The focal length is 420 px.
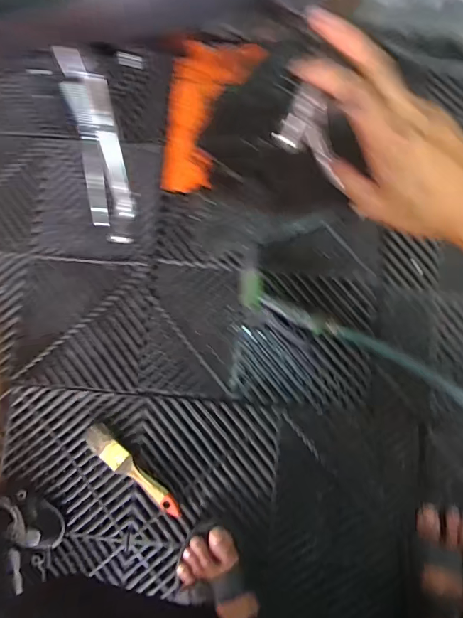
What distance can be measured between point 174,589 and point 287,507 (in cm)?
19.4

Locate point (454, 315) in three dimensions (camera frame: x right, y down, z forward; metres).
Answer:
(0.342, 0.009, 0.631)

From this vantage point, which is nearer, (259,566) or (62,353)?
(259,566)

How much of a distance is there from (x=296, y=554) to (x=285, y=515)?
5.0cm

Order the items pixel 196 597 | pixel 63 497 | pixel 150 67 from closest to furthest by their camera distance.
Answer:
pixel 196 597 < pixel 63 497 < pixel 150 67

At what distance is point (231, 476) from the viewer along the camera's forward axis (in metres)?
0.609

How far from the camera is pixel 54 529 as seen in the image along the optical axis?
0.600m

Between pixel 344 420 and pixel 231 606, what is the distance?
0.922 feet

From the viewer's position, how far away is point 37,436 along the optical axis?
637mm

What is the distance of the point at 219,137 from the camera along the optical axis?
2.280 ft

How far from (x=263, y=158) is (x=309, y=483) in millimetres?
519

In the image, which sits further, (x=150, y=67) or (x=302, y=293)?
(x=150, y=67)

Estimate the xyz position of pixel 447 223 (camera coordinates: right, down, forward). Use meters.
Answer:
(0.152, -0.060, 0.289)

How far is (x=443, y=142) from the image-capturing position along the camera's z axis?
0.949 ft

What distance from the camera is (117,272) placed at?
26.00 inches

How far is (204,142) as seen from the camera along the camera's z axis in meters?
0.692

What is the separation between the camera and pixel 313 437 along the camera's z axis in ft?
2.011

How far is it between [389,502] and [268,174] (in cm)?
54.1

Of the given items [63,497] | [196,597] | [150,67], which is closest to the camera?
[196,597]

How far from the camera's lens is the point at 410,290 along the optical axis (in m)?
0.639

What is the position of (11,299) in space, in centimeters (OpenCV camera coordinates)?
(-35.2, -1.7, 67.7)

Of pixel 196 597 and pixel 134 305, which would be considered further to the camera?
pixel 134 305

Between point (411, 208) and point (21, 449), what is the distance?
61.9 centimetres
